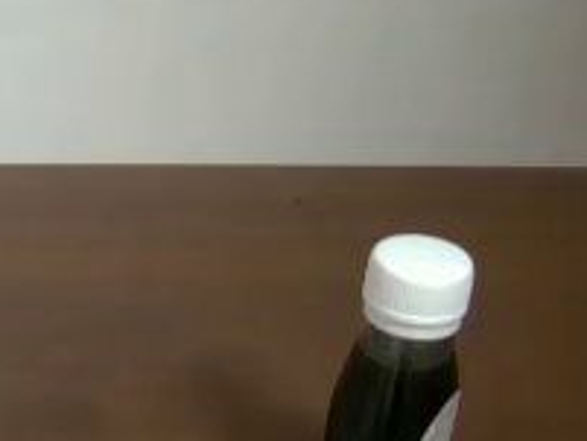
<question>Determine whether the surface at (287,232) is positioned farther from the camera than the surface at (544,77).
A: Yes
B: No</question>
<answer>B</answer>
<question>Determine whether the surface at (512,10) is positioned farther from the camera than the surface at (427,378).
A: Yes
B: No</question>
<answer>A</answer>
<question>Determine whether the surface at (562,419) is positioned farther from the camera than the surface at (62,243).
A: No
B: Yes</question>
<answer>A</answer>
